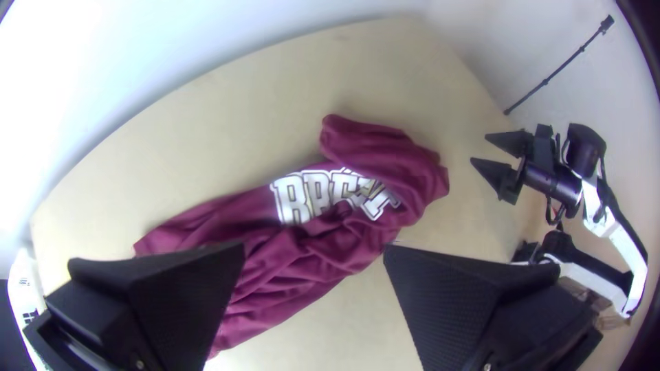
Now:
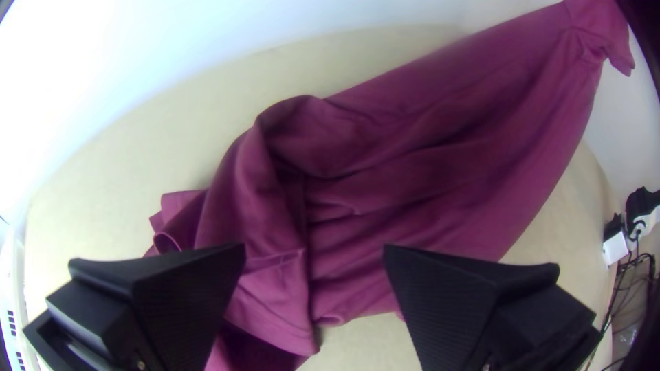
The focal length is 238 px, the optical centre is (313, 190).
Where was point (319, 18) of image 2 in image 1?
[262, 21]
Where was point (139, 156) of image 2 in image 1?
[117, 188]
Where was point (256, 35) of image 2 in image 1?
[201, 46]
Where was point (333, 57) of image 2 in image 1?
[261, 84]
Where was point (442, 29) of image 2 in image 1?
[392, 25]
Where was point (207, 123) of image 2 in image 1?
[161, 162]
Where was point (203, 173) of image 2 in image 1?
[163, 207]
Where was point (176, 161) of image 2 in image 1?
[144, 196]
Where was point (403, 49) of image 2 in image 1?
[332, 65]
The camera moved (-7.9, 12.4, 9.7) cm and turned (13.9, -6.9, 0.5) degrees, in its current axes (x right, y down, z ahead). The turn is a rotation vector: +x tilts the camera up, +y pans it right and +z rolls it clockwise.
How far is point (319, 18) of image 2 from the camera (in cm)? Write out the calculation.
Same point in image 1: (262, 21)
Lens distortion: too large to triangulate
Depth by eye ≈ 46.0 cm
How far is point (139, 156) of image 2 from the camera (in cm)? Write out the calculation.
Same point in image 1: (117, 188)
Lens distortion: too large to triangulate
Depth by eye ≈ 24.4 cm
